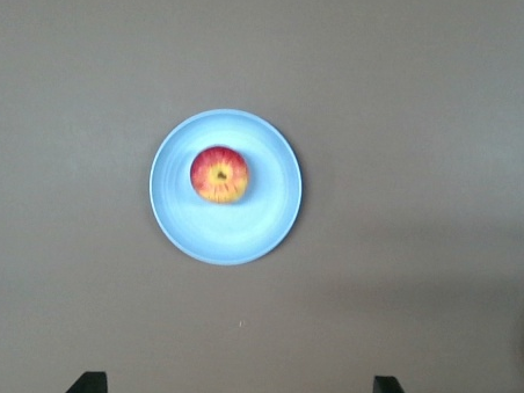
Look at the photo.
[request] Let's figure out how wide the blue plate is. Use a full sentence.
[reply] The real width of the blue plate is roughly 20.0 cm.
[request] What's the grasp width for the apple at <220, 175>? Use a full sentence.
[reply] In reality, the apple at <220, 175> is 7.0 cm wide.
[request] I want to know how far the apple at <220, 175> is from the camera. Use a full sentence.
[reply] The depth at the apple at <220, 175> is 54.4 cm.
